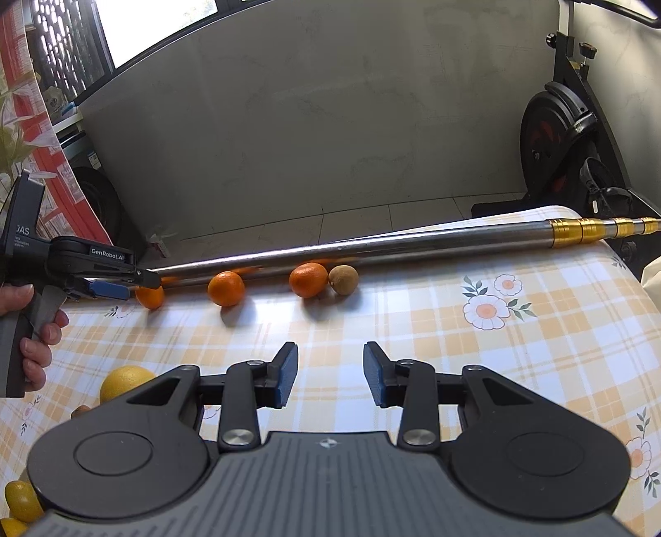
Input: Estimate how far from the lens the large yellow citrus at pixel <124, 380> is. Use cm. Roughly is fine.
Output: About 19 cm
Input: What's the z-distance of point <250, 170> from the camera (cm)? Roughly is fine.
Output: About 125 cm
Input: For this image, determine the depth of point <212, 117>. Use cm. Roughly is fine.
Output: About 110 cm
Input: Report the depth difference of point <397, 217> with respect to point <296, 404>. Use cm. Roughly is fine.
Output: About 101 cm
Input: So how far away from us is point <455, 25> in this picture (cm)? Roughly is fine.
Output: About 77 cm
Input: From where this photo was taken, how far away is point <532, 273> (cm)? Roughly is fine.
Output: About 23 cm
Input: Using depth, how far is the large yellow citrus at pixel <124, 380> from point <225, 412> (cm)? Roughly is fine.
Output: About 18 cm
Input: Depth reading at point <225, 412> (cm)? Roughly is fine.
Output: About 7 cm
